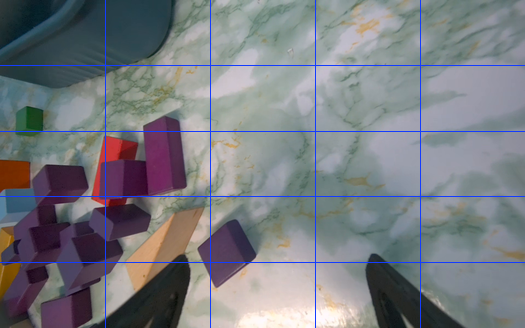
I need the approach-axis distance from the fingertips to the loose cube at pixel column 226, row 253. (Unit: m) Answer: 0.022 m
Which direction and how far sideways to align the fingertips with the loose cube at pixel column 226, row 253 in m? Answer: left: 0.032 m
